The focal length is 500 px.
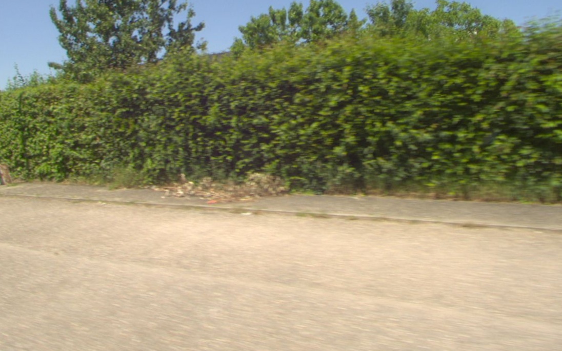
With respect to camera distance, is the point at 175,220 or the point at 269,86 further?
the point at 269,86

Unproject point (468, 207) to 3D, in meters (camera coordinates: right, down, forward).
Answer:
(2.53, 0.40, 7.35)

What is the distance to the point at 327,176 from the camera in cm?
835

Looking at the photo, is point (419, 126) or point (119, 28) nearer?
point (419, 126)

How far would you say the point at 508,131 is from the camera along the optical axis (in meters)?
7.42

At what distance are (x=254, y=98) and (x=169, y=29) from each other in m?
5.86

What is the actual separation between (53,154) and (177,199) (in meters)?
4.16

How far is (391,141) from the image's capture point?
8049 mm

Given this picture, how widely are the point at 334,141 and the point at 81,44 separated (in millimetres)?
8561

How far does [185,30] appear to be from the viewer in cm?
1397

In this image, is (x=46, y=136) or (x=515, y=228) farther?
(x=46, y=136)

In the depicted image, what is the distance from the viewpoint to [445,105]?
783 centimetres

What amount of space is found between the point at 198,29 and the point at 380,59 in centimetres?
789

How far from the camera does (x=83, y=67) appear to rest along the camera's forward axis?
11315 mm

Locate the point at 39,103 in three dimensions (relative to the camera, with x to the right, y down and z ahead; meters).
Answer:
(-5.67, -1.60, 11.14)

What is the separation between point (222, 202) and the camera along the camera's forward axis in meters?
8.07

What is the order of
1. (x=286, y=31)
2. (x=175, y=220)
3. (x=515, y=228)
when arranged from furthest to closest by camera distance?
1. (x=286, y=31)
2. (x=175, y=220)
3. (x=515, y=228)

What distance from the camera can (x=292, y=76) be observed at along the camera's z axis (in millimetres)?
8547

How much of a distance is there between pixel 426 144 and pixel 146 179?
5254mm

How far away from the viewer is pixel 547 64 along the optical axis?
7.19 meters

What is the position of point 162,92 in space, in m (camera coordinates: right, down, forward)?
(-2.34, -1.56, 9.61)

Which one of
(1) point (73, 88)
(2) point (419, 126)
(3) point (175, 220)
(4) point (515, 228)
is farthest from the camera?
(1) point (73, 88)

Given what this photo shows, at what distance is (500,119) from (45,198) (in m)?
7.78
